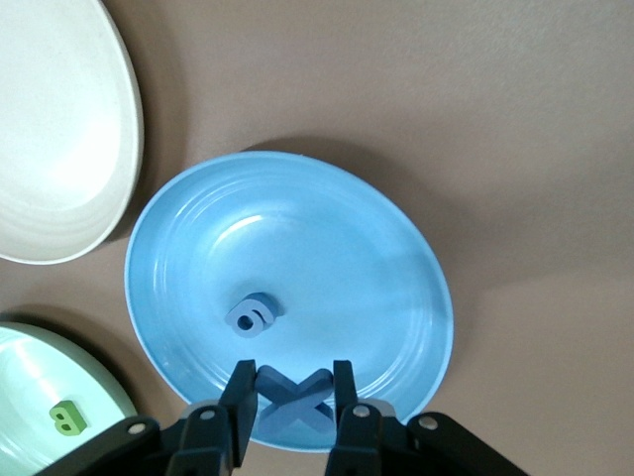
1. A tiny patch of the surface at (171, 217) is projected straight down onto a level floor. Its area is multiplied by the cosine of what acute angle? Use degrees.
39 deg
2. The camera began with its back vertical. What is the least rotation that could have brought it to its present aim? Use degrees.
65 deg
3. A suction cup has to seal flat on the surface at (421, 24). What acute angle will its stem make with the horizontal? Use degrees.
90 deg
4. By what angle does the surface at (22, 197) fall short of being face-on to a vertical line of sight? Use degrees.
9 deg
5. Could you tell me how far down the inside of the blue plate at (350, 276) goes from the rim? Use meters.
0.022 metres
